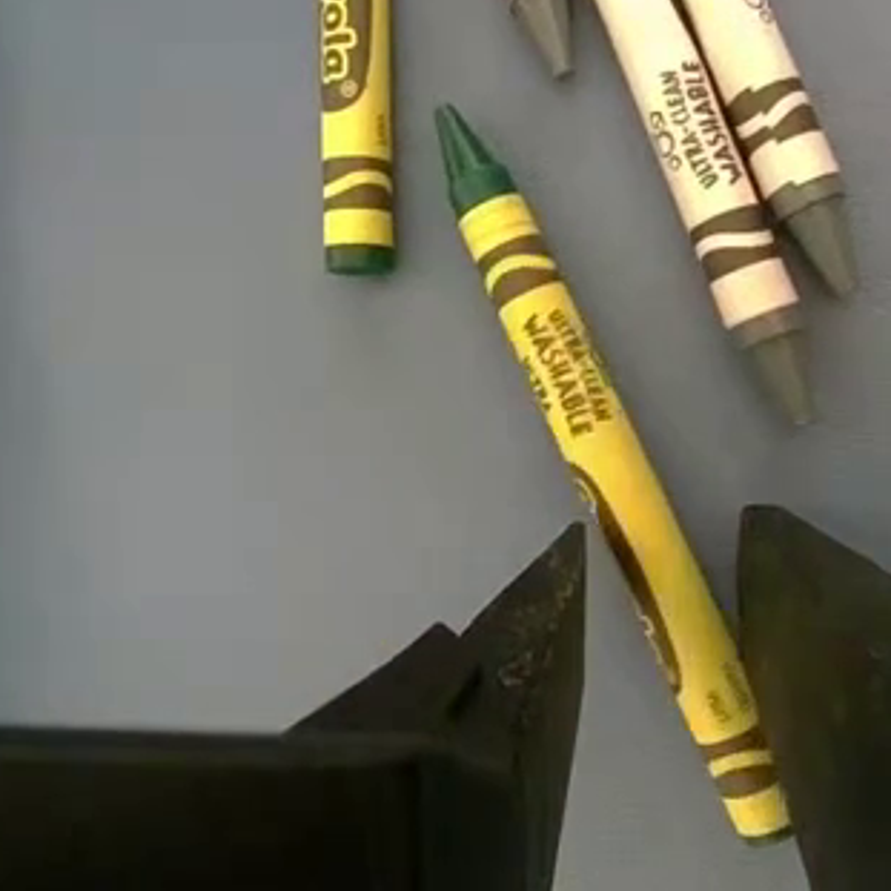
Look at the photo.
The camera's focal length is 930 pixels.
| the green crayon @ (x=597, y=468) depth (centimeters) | 10.9 |
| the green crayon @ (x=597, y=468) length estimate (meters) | 0.096 |
